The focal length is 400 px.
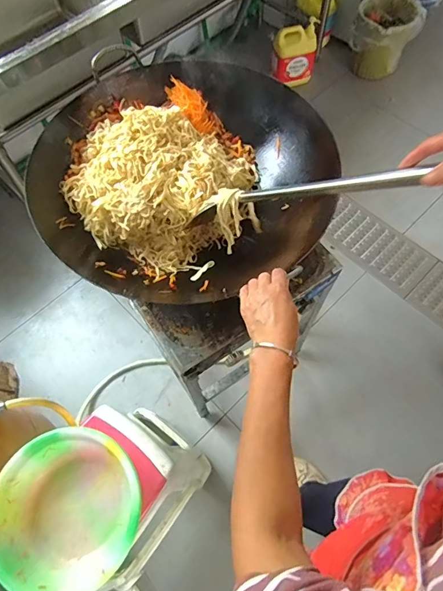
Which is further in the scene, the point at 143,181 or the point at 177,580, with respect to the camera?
the point at 177,580

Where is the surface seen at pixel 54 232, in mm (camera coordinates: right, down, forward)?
(-300, -113, 707)

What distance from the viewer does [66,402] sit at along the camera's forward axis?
1.465 metres

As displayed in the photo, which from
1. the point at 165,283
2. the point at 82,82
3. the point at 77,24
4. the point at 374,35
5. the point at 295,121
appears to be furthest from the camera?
the point at 374,35

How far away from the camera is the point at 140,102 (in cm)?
90.5

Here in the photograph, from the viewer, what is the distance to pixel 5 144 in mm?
1250

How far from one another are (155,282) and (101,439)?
13.66 inches

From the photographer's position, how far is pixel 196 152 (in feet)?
2.770

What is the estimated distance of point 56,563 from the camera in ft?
2.654

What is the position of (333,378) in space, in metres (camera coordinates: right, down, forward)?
(0.409, 0.304, 1.470)

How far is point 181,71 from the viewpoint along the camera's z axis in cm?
90.7

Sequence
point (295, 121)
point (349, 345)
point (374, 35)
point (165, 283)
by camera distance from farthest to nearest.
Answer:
point (374, 35)
point (349, 345)
point (295, 121)
point (165, 283)

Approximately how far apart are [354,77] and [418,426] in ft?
6.387

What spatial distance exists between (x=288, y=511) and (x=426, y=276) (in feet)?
4.855

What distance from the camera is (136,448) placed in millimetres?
908

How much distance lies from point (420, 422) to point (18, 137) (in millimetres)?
1660

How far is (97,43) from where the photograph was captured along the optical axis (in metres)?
1.227

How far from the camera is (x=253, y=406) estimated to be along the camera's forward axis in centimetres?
45.5

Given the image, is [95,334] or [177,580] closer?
[177,580]

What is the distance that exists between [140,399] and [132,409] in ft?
0.161

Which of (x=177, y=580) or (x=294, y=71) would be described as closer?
(x=177, y=580)

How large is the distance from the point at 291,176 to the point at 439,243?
121.6 cm

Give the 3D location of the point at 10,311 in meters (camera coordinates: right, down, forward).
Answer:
(-0.861, 0.064, 1.605)
